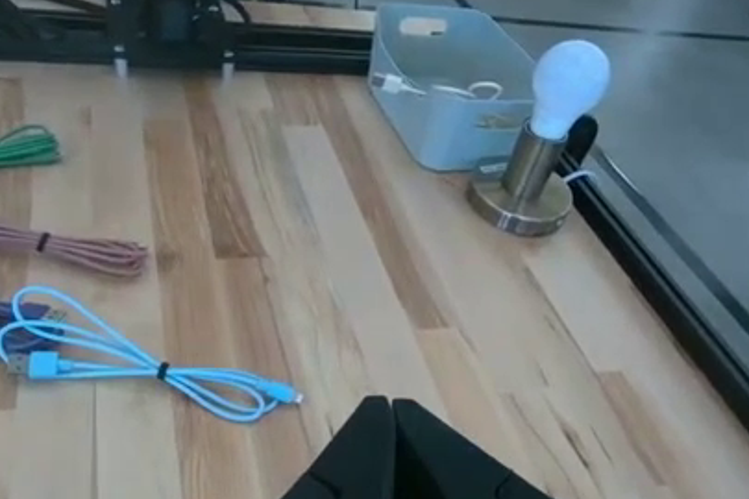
Determine whether the white bulb is narrower than 2 cm.
Nope.

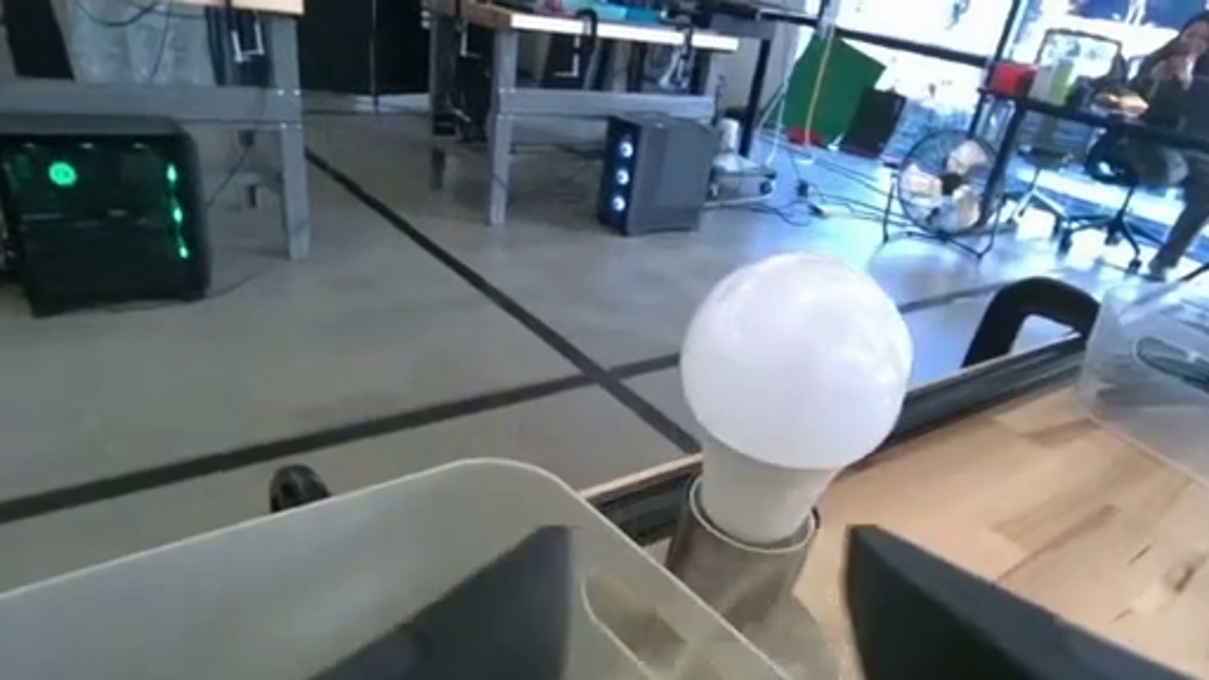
Determine whether the bulb at (796, 338) is narrower than 8.4 cm.
Yep.

